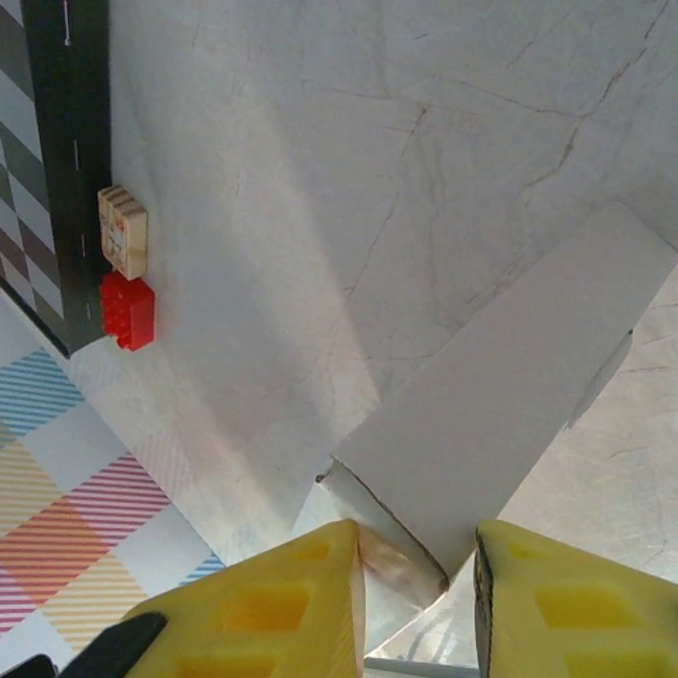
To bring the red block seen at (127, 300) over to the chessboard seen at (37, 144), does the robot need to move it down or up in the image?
up

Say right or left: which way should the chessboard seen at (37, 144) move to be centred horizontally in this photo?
right

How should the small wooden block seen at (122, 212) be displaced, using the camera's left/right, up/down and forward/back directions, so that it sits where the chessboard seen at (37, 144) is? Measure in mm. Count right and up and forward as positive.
-23, 27, -43

